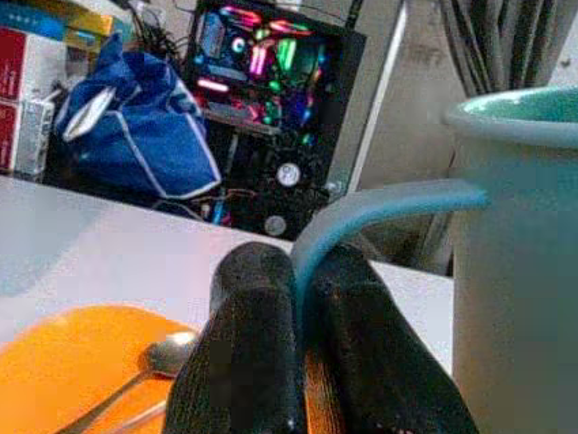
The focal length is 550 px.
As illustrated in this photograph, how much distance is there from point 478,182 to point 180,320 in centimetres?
39.2

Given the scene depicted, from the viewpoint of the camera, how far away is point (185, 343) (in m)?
0.390

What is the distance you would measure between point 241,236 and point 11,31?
449 mm

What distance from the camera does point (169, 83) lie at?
922 mm

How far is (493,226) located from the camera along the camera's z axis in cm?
9.9

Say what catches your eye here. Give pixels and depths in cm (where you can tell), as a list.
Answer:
- lit computer case (275, 55)
- blue bag (135, 124): 88.4 cm

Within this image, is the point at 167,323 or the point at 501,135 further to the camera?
the point at 167,323

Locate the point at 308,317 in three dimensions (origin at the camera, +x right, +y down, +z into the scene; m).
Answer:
(0.003, 0.016, 0.087)

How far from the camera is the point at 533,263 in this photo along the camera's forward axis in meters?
0.093

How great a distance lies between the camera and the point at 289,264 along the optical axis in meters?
0.091

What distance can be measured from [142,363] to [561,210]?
331 mm

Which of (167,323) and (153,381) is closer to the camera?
(153,381)

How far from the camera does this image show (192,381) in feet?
0.216

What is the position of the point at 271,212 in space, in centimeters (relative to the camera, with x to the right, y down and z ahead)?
(-3.8, -0.7, 112.5)

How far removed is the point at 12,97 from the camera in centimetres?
80.0

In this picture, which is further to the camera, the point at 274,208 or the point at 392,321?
the point at 274,208

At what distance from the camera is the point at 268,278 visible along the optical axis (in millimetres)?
82

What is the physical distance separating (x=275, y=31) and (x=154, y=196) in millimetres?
617
